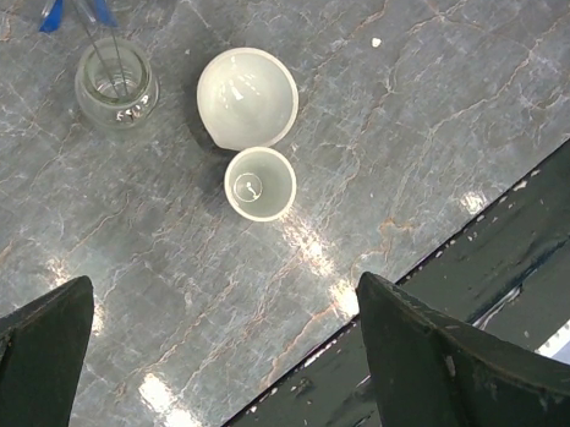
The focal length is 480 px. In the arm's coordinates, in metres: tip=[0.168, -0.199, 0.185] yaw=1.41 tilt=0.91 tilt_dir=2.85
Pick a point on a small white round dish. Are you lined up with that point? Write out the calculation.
Small white round dish: at (246, 91)
Going straight down, the gripper lands at: (183, 259)
Gap right in the image ≈ 0.039 m
Gap up in the image ≈ 0.110 m
Image right, in the arm's axes = (cos(yaw), sin(yaw)) = (cos(1.41), sin(1.41)) = (0.160, 0.987)
Image up, in the arm's axes = (-sin(yaw), cos(yaw)) = (-0.987, 0.160)
Move = gap right × image right + gap up × image up = 0.039 × (0.160, 0.987) + 0.110 × (-0.987, 0.160) = (-0.102, 0.056) m
New position = tip + move = (0.168, -0.199) + (-0.102, 0.056) = (0.066, -0.143) m
Distance to move = √((-0.102)² + 0.056²) = 0.116 m
Lined up (within 0.02 m)? 0.116 ≥ 0.02, so no
